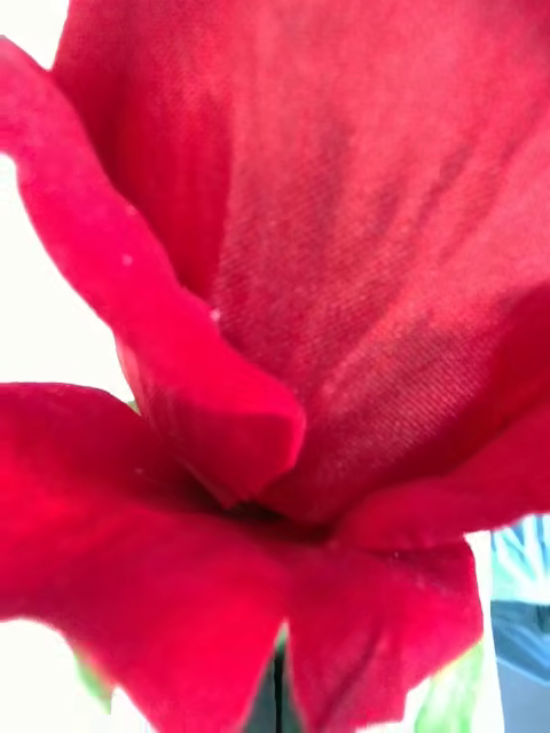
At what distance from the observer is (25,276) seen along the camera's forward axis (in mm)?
197

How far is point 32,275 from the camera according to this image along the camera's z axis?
0.199 metres
